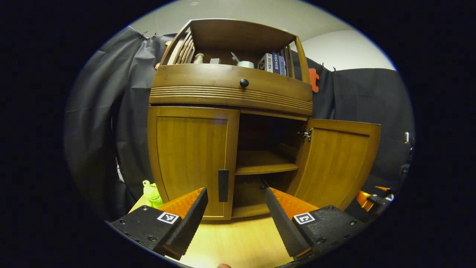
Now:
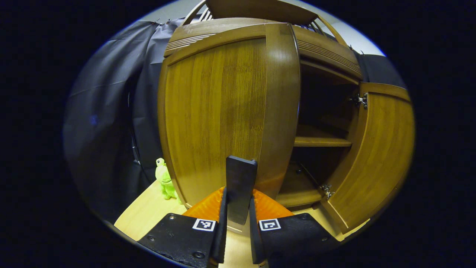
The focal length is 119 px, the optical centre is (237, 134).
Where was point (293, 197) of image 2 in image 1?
[259, 207]
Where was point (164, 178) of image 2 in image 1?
[153, 196]
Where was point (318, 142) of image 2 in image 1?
[264, 170]
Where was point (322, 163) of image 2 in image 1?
[279, 181]
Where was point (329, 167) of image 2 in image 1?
[284, 184]
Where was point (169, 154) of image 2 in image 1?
[160, 180]
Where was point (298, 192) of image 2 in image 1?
[261, 204]
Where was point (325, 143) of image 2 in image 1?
[270, 170]
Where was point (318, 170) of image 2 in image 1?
[277, 186]
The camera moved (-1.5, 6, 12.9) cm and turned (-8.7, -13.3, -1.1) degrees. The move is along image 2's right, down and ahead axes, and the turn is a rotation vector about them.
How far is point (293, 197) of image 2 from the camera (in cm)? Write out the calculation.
Match in image 1: (259, 207)
Lens distortion: too large to triangulate
Depth ≈ 35.8 cm
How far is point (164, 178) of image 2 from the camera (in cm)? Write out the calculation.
Match in image 1: (153, 196)
Lens distortion: too large to triangulate
Depth ≈ 38.3 cm
